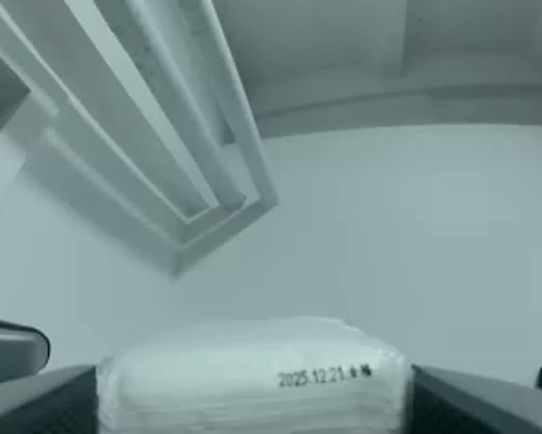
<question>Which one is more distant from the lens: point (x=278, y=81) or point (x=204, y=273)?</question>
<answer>Point (x=278, y=81).</answer>
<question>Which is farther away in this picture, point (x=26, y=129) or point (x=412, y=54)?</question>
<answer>Point (x=412, y=54).</answer>
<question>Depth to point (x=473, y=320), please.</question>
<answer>About 1.01 m.</answer>
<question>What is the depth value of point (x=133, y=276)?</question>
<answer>About 1.13 m.</answer>
